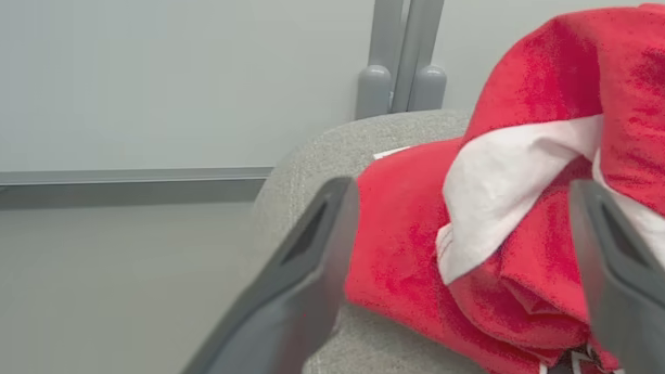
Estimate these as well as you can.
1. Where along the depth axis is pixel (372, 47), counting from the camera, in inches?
I'd say 24.7 inches.
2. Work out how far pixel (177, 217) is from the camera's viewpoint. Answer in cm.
About 76.5 centimetres.
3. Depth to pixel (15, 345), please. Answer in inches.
About 24.6 inches from the camera.
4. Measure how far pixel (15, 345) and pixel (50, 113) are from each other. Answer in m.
approx 0.246 metres
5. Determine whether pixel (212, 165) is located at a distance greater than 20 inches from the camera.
Yes.
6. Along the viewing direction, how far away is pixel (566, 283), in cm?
About 15.9 centimetres from the camera.
